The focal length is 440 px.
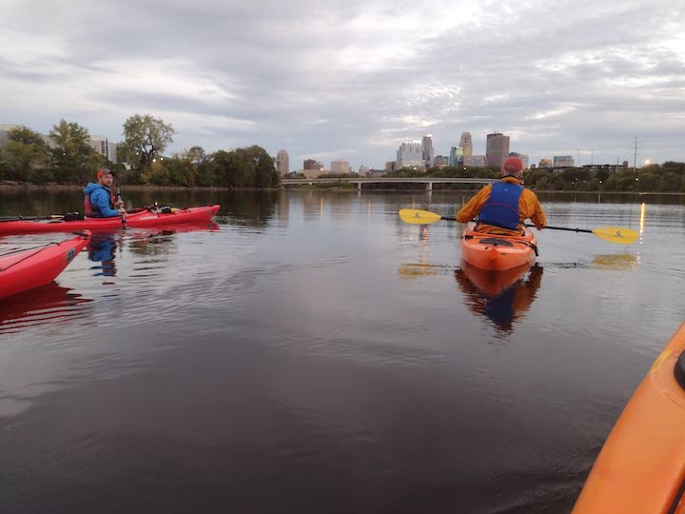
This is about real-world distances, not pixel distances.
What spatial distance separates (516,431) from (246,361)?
293cm

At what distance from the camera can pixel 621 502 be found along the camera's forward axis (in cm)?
178

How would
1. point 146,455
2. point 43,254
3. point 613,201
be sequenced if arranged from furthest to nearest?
point 613,201 > point 43,254 > point 146,455

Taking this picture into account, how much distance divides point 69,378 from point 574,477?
15.5ft

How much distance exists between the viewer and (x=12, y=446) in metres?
3.40

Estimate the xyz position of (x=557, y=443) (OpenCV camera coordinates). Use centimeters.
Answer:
(172, 149, 350)

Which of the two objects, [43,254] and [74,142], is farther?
[74,142]

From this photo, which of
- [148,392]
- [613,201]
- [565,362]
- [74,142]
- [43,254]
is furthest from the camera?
[74,142]

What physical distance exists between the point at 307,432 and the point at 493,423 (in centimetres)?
161

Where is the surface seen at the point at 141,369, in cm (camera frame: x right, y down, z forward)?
(-220, 123, 478)

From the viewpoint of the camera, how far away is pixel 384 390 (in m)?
4.36

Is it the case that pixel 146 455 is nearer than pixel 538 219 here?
Yes

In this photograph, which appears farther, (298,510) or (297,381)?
(297,381)

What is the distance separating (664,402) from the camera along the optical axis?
214cm

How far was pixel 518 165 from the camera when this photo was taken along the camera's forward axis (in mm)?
10039

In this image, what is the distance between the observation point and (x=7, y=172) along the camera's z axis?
2793 inches

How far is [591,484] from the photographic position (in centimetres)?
196

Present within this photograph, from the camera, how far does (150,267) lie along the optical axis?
1003 centimetres

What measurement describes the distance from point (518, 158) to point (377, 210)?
2386cm

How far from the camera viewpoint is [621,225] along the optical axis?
22.6 metres

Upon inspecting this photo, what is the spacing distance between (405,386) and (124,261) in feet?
29.2

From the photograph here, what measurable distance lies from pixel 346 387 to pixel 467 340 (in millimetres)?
2167

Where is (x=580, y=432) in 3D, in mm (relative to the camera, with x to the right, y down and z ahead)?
(1994, 1469, 3652)
